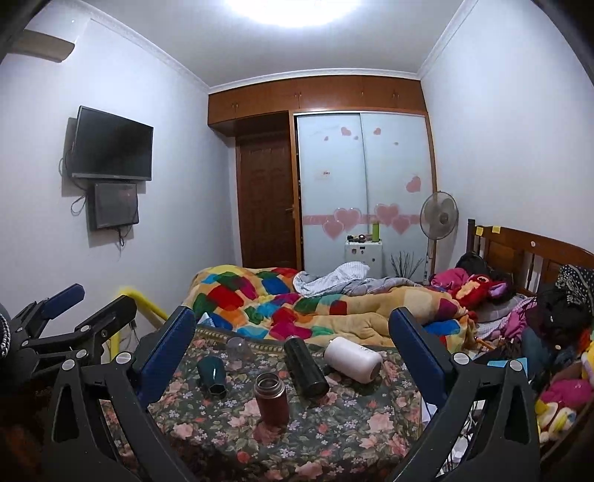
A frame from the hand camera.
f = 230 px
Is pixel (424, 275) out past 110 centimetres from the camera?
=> Yes.
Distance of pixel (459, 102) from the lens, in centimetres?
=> Approximately 120.8 centimetres.
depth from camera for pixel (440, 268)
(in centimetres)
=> Approximately 203.1 centimetres.
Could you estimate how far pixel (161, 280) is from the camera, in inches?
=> Approximately 65.6 inches.
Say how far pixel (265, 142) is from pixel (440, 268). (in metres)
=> Approximately 2.666 metres.
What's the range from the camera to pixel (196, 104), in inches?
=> Approximately 80.8 inches.
